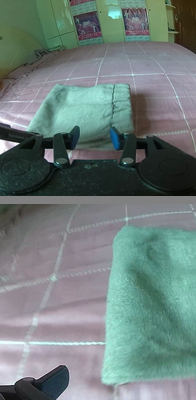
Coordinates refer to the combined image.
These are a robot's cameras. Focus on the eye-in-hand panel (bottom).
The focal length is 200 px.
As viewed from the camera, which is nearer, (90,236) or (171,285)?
(171,285)

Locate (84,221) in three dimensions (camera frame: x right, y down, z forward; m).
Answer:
(-0.044, -0.221, 0.507)

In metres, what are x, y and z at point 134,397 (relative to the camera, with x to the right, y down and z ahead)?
(0.040, 0.111, 0.207)

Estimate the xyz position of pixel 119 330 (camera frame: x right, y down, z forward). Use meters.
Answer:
(0.025, 0.035, 0.236)

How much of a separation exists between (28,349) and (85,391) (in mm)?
135

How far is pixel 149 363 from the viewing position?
0.207 meters

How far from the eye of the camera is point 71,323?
0.315 metres

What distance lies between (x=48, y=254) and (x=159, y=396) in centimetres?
40.3

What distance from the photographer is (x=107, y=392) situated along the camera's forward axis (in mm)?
222

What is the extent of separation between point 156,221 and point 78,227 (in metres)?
0.204

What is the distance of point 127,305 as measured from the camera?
0.819ft

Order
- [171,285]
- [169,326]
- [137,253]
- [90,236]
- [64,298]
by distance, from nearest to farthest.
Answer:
[169,326], [171,285], [137,253], [64,298], [90,236]

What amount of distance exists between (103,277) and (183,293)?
15.6 centimetres

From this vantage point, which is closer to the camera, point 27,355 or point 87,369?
point 87,369

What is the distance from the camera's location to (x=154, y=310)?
0.793ft

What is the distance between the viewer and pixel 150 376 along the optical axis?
205 mm

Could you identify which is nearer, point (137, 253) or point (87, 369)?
point (87, 369)

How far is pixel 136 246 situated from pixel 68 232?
10.03 inches

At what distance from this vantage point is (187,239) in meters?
0.299

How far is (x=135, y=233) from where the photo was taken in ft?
1.088

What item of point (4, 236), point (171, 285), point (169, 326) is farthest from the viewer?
point (4, 236)

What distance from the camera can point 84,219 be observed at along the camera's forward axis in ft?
1.689

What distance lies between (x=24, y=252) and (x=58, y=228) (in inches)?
4.62
